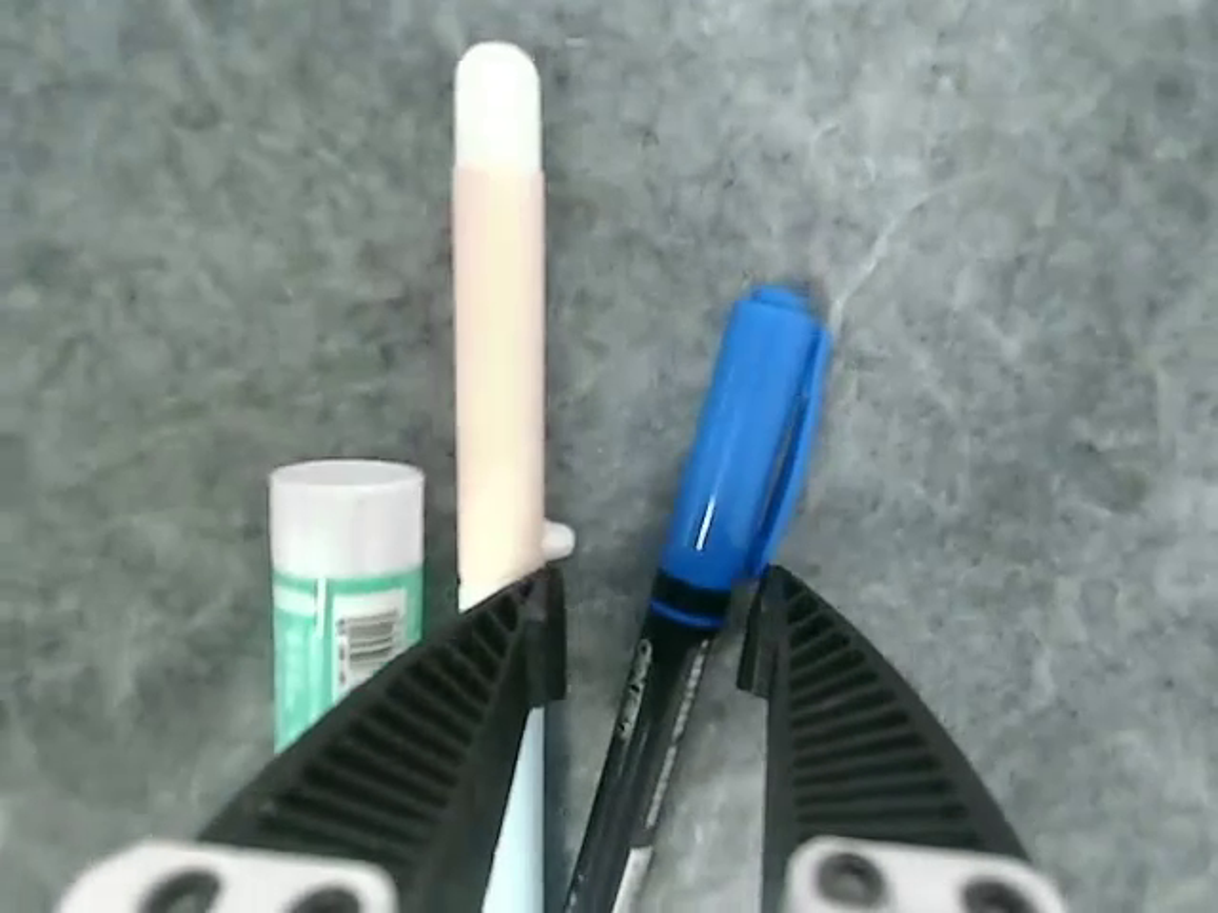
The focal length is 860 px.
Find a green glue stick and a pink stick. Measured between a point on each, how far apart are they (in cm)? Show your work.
Green glue stick: at (345, 573), depth ≈ 11.2 cm
Pink stick: at (499, 286), depth ≈ 11.5 cm
Gap across the image ≈ 4.3 cm
Depth gap = 11.5 - 11.2 = 0.3 cm
Distance = √(gap across the image² + depth gap²) = √(4.3² + 0.3²) = 4.3 cm
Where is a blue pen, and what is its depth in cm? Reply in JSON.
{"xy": [741, 447], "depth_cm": 11.9}
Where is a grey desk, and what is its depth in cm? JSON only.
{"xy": [990, 229], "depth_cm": 12.3}
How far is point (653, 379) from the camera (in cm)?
12.5
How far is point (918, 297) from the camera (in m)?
0.124
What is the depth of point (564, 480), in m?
0.127
